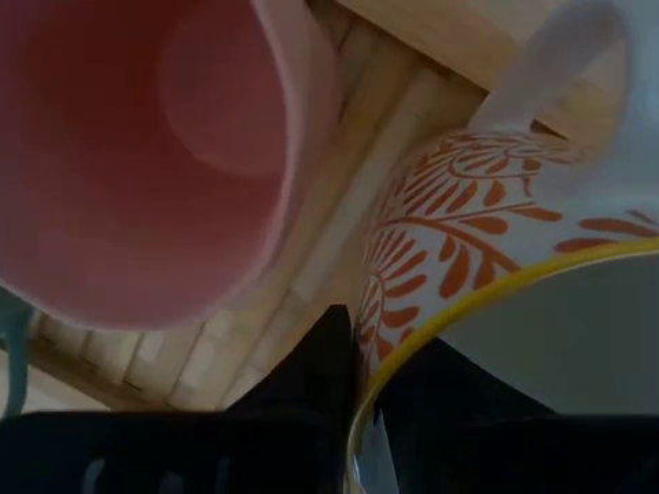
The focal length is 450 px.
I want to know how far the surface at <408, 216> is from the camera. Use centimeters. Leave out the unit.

10.1

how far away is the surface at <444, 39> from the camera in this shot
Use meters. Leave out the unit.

0.136

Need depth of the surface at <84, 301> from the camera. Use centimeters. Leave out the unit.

10.1

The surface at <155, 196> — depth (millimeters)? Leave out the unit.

142

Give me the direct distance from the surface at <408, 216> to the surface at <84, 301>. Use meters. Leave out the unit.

0.076

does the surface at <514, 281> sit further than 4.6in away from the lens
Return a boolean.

False

